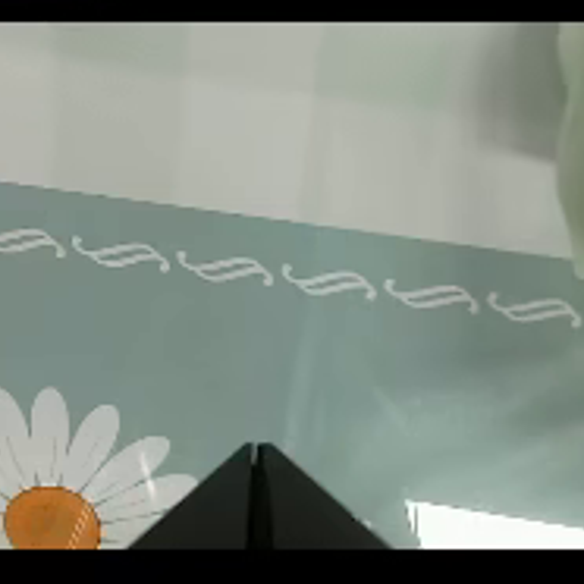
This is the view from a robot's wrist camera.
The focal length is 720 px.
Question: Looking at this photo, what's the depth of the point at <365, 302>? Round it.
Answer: 27 cm

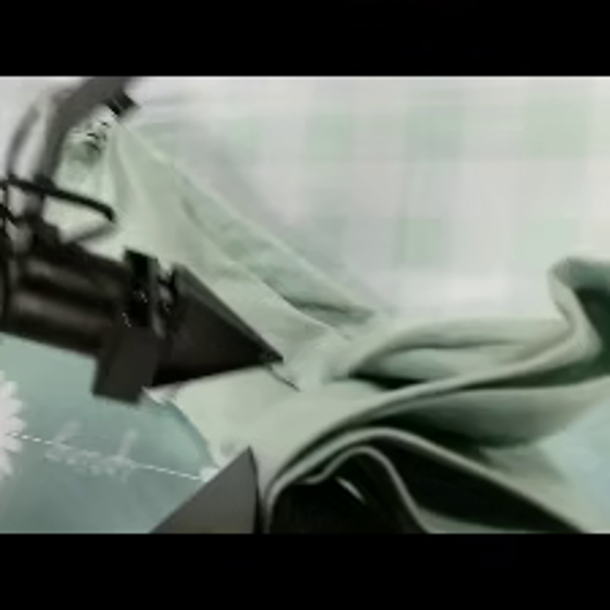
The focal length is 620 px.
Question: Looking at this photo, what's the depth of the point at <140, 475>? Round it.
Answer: 53 cm

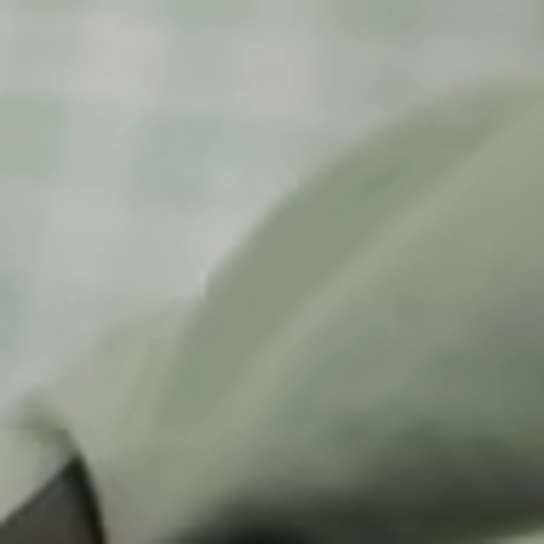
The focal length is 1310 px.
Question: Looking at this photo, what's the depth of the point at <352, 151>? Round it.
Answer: 55 cm

